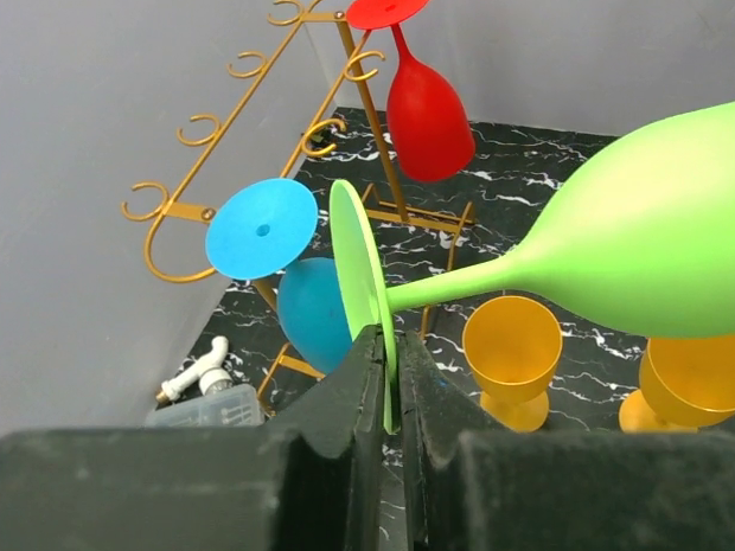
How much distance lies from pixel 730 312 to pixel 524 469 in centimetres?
15.5

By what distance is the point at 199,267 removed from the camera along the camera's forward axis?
70.8 centimetres

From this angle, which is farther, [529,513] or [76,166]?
[76,166]

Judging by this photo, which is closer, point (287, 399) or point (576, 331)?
point (576, 331)

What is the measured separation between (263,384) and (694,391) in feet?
1.54

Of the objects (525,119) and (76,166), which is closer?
(76,166)

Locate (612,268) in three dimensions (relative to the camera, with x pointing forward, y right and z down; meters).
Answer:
(0.148, 0.073, -0.002)

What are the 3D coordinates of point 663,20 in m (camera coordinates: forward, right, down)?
(0.569, 0.344, -0.296)

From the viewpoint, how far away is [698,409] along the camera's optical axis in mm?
365

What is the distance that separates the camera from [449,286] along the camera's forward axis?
0.15 metres

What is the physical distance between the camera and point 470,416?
0.08m

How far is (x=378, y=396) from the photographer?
97mm

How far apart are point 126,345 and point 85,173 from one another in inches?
8.09

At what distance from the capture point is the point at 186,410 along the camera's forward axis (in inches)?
24.20

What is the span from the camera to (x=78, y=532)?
0.100 feet

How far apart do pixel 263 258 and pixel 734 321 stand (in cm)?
24.0

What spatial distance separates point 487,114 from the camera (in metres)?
0.80

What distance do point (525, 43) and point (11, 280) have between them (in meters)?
0.65

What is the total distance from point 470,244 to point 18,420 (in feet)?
1.79

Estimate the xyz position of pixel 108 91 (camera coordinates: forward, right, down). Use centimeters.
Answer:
(54.1, -26.5, -18.9)

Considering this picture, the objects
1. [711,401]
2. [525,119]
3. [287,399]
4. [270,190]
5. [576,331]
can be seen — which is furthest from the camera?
[525,119]

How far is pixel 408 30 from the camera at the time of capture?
0.73m

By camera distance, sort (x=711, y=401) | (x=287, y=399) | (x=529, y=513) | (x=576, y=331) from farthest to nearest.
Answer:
1. (x=287, y=399)
2. (x=576, y=331)
3. (x=711, y=401)
4. (x=529, y=513)
